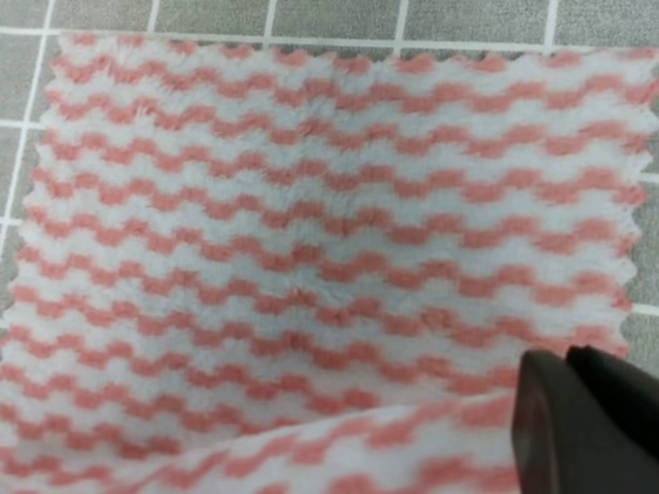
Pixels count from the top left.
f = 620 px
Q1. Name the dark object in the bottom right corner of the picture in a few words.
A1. Black gripper finger

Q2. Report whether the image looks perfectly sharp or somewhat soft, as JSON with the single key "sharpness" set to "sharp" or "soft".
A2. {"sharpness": "soft"}

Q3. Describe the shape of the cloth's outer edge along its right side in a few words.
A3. Zigzag, like small teeth

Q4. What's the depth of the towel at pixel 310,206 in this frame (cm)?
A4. ~21.1 cm

